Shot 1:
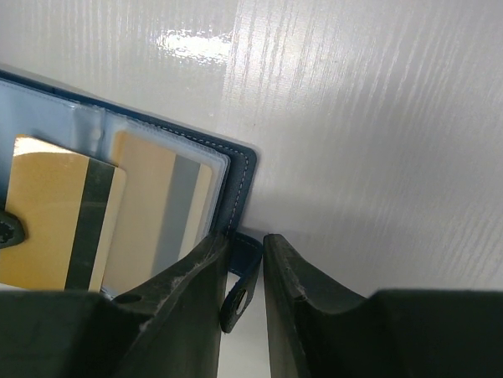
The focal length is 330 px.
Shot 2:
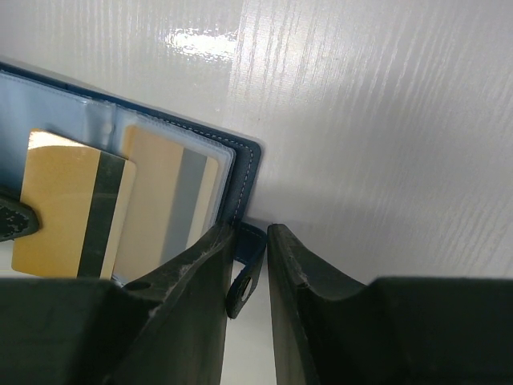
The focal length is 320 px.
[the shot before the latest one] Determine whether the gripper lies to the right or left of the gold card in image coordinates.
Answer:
right
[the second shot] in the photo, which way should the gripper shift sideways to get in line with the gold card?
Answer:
left
